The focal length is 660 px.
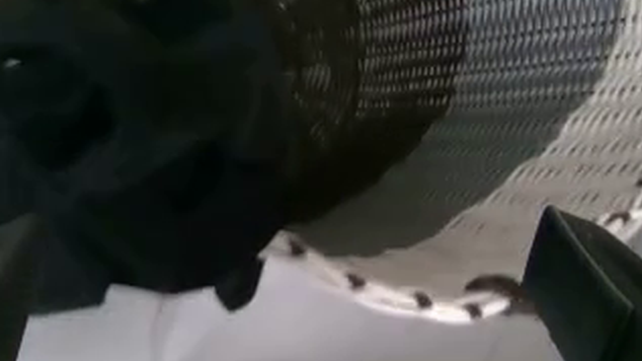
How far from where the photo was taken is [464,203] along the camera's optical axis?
1.620ft

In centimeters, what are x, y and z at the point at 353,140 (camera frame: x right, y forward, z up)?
(3.1, 70.0, 4.0)

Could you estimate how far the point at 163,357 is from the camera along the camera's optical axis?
0.70 meters

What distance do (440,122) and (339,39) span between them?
0.500ft

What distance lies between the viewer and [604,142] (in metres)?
0.48

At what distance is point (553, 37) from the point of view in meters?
0.61

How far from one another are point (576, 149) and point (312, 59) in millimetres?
308

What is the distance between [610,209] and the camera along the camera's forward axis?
0.38 metres

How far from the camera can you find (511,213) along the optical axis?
445 millimetres

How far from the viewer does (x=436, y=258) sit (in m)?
0.40

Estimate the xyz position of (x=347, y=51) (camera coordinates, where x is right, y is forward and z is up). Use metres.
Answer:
(0.025, 0.736, 0.138)

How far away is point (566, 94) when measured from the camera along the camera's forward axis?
1.856ft

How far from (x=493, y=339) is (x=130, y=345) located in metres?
0.52

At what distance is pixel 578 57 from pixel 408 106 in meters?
0.17

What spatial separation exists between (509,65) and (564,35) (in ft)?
0.17

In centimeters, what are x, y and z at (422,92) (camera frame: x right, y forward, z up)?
(10.0, 69.7, 8.8)

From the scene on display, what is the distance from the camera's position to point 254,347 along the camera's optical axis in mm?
755
